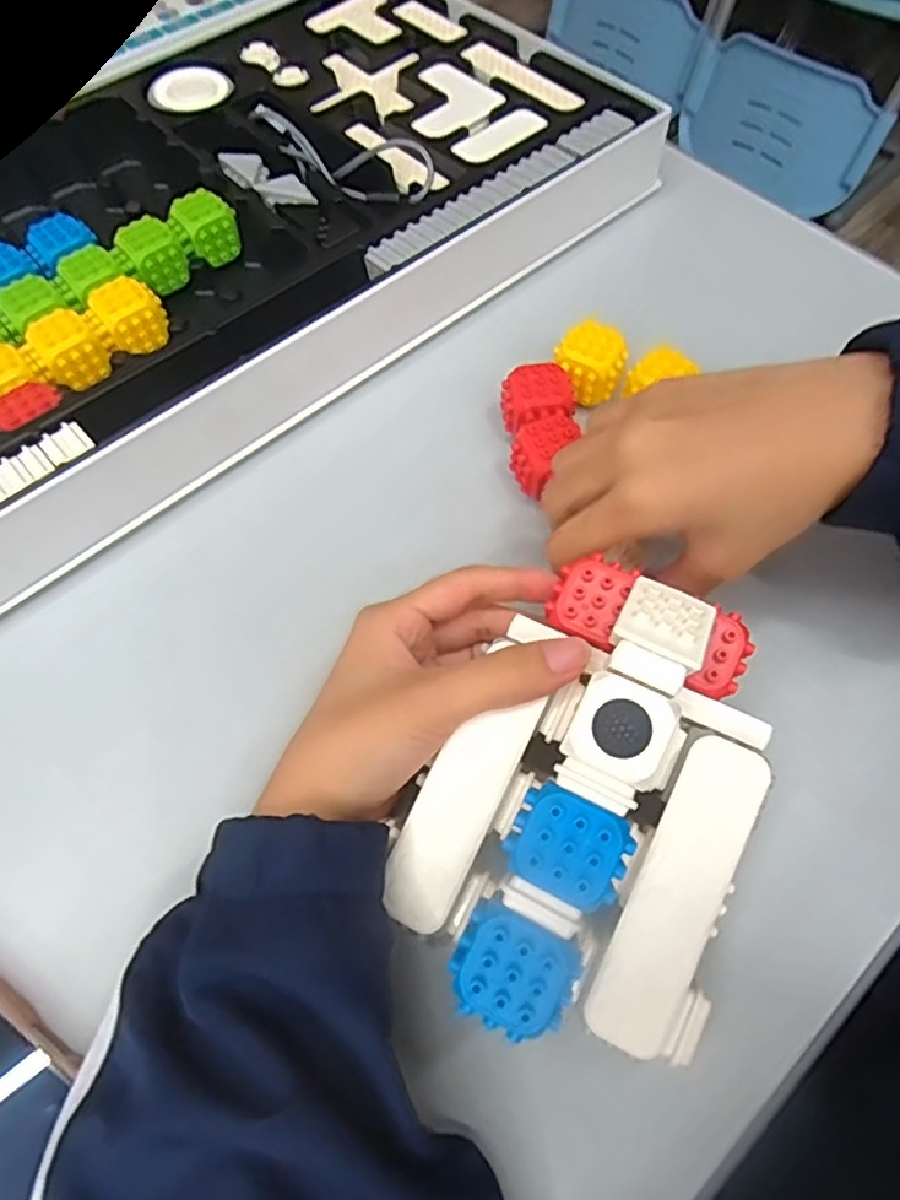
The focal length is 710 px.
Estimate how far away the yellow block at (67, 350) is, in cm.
39.0
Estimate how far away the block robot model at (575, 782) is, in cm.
24.5
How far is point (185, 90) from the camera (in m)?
0.475
